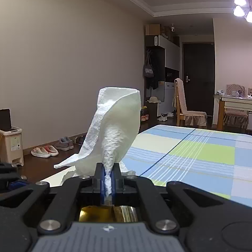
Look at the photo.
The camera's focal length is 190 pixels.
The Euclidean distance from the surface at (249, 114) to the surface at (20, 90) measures 3.69 m.
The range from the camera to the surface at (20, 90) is 2.13 m.
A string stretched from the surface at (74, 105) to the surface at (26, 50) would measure 1.13 m.
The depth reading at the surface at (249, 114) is 3.15 m.
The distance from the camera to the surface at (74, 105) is 2.93 m.
